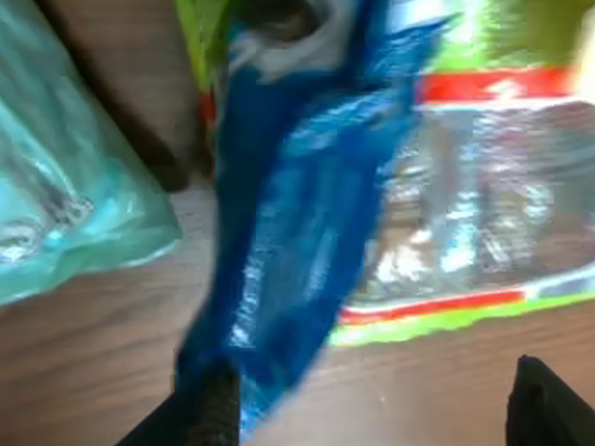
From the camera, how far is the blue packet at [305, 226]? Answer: 112 mm.
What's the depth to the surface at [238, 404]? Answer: 99 mm.
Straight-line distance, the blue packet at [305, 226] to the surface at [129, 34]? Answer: 78 mm.
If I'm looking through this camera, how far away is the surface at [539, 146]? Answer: 149 mm.
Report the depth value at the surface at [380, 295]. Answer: 176 mm.
